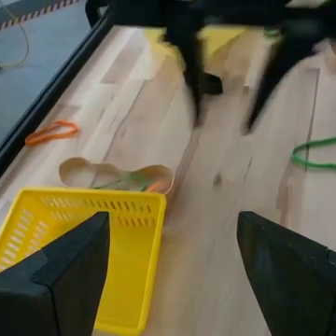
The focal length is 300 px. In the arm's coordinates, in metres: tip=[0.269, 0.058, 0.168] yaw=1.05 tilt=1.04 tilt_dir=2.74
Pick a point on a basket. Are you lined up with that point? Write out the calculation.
Basket: pixel (130, 261)
Going straight down, the gripper lands at: (205, 329)
Gap right in the image ≈ -0.064 m
Gap up in the image ≈ 0.061 m
Image right, in the arm's axes = (cos(yaw), sin(yaw)) = (cos(1.05), sin(1.05)) = (0.498, 0.867)
Image up, in the arm's axes = (-sin(yaw), cos(yaw)) = (-0.867, 0.498)
Move = gap right × image right + gap up × image up = -0.064 × (0.498, 0.867) + 0.061 × (-0.867, 0.498) = (-0.085, -0.025) m
Target = tip + move = (0.269, 0.058) + (-0.085, -0.025) = (0.184, 0.033) m
Length of the move = √((-0.085)² + (-0.025)²) = 0.089 m
Lined up (within 0.02 m)? 0.089 ≥ 0.02, so no
